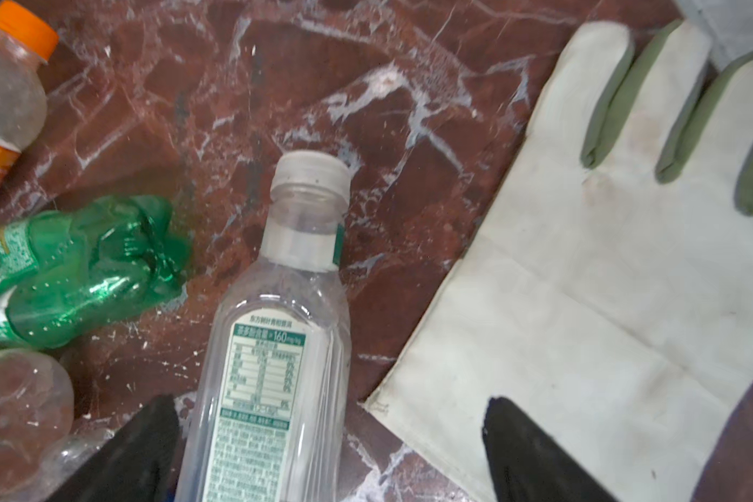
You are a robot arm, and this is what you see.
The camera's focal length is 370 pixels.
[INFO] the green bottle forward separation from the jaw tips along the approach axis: 7.7 cm
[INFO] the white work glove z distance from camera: 17.5 cm
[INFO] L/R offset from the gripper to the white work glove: Right 14.0 cm
